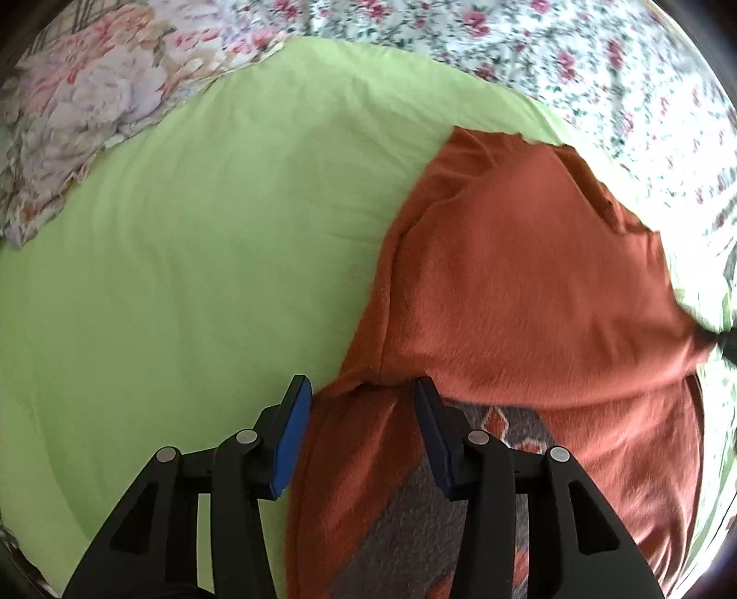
Please tell me the depth of the grey patterned panel located at (x=414, y=530) as seen from the camera. I need it in mm. No need to be exact.
Answer: Around 106 mm.
Please tell me the depth of the lime-green sheet located at (x=184, y=277) as seen from the camera. I need it in mm. No need to be exact.
Answer: Around 160 mm.
Please tell me the depth of the spot at pixel (x=415, y=479) as seen from the camera. I need it in mm. No need to be exact.
Answer: Around 116 mm.
